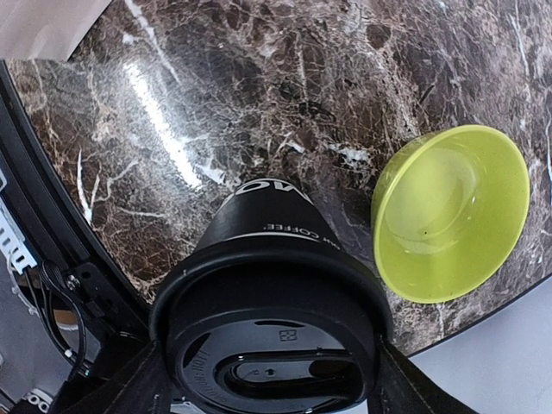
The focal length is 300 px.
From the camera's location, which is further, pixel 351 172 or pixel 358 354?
pixel 351 172

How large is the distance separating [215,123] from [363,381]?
155 millimetres

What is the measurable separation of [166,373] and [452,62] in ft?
0.76

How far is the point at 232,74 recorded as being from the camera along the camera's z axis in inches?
6.34

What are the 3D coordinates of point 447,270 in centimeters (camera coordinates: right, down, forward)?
(12.4, 4.3, 17.6)

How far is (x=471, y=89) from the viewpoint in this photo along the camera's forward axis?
160 millimetres

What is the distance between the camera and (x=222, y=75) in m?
0.16

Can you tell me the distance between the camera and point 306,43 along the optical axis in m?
0.15

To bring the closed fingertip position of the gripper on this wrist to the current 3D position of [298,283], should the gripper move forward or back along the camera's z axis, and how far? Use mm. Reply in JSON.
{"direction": "back", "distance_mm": 17}

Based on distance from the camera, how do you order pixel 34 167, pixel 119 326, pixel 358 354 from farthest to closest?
pixel 119 326
pixel 34 167
pixel 358 354

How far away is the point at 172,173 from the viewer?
0.18 m

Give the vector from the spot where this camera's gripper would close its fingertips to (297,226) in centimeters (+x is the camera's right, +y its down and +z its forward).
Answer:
(1.0, -4.6, 0.5)

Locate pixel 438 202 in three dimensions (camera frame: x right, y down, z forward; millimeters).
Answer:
(118, -4, 181)

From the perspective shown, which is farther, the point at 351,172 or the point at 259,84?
the point at 351,172

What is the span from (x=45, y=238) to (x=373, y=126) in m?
0.27

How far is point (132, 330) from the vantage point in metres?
0.23

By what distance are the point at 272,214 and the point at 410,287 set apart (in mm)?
118

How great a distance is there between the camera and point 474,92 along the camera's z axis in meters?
0.16

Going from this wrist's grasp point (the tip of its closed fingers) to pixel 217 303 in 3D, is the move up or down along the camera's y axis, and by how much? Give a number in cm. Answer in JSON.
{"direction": "up", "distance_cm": 2.7}

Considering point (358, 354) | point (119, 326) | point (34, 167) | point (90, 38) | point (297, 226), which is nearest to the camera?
point (358, 354)

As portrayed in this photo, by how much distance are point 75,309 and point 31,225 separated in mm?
85

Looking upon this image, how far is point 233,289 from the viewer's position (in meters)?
0.07

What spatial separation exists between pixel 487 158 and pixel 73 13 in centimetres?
27.7

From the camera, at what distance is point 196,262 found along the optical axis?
0.08 meters

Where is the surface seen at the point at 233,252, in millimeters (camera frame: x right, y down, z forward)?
(-9, 12, 79)

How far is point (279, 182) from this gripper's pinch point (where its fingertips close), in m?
0.10

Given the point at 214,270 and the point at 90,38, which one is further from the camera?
the point at 90,38
